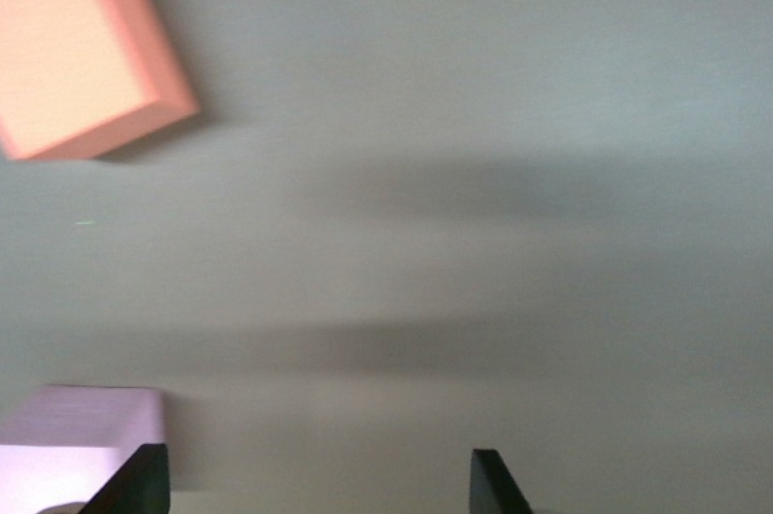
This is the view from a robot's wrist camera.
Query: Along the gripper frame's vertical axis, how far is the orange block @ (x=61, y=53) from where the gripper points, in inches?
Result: Up 5.6 inches.
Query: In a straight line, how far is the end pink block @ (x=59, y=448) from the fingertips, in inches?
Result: 5.6 inches.
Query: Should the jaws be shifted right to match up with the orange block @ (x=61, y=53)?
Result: No.
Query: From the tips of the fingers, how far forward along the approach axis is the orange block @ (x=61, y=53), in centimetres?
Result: 3.4 centimetres.
